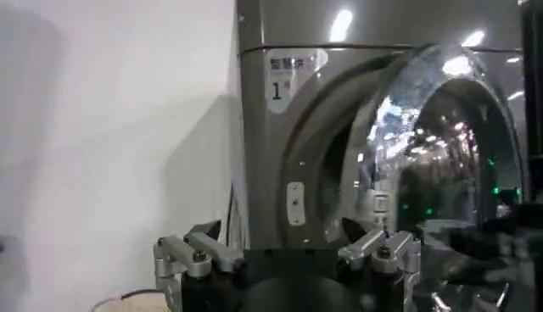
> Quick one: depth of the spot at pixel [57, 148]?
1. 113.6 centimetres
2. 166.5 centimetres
1.
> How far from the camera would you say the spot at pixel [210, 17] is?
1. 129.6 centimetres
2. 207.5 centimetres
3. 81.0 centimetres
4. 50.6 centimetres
1.
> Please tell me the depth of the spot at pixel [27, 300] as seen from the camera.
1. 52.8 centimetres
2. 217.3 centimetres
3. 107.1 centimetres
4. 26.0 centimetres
3.
